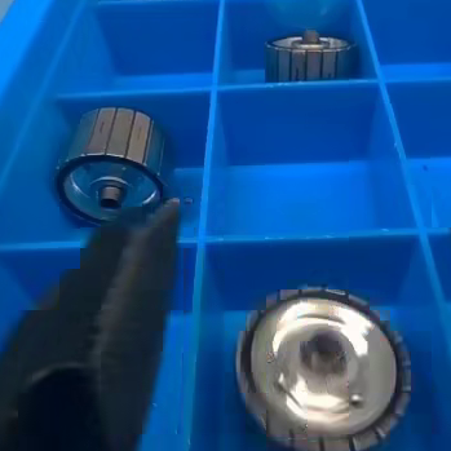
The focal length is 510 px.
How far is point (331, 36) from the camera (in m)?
0.191
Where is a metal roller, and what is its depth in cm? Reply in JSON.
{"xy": [322, 366], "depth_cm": 11.4}
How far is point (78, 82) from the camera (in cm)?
18.0
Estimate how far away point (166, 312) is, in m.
0.094
